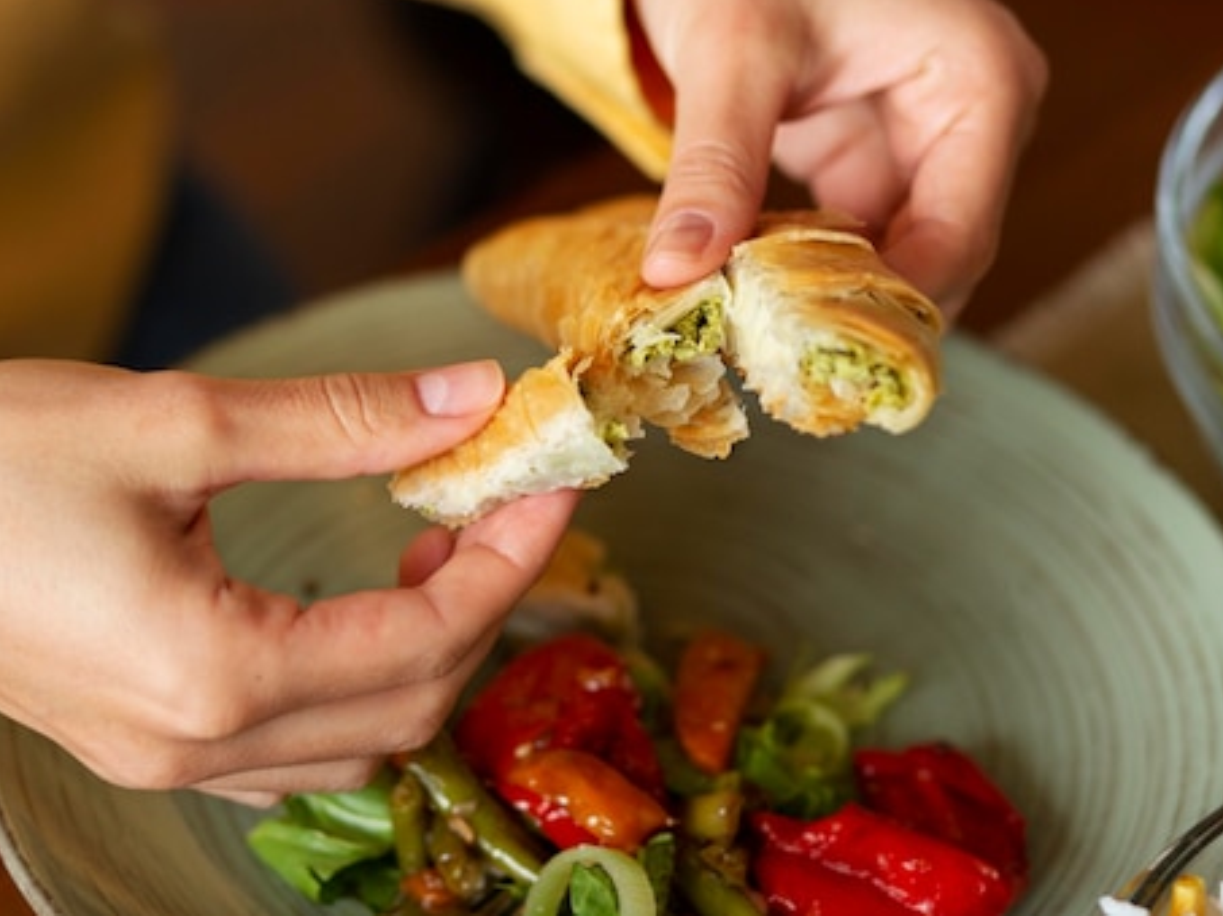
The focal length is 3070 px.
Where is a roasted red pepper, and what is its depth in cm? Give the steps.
Position in the image: (562, 711)
Opposite edges: (468, 709), (638, 717)
Apparent size = sqrt((638 - 468)**2 + (717 - 709)**2) = 170 px
Physical size ~ 3.8 cm
Depth = focal length * physical size / apparent size = 3070 * 3.8 / 170 = 68.6 cm
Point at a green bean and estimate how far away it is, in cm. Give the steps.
Position in the image: (473, 809)
Opposite edges: (419, 749), (538, 876)
Apparent size = sqrt((538 - 419)**2 + (876 - 749)**2) = 174 px
Physical size ~ 3.8 cm
Depth = focal length * physical size / apparent size = 3070 * 3.8 / 174 = 67.0 cm
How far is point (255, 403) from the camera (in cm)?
60.6
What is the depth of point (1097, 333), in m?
0.857
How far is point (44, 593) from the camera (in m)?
0.588
